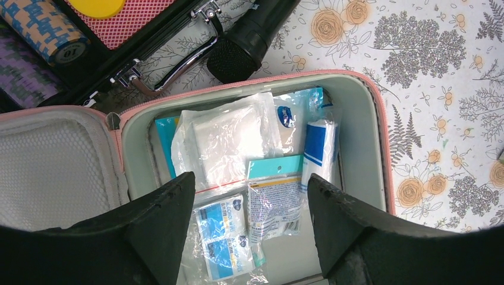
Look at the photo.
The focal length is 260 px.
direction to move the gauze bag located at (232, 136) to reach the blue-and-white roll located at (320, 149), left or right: right
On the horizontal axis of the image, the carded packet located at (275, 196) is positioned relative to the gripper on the right.
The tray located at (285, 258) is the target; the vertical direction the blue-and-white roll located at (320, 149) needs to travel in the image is down.
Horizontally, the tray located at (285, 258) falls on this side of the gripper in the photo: right
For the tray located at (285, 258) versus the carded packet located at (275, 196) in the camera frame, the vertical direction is down.
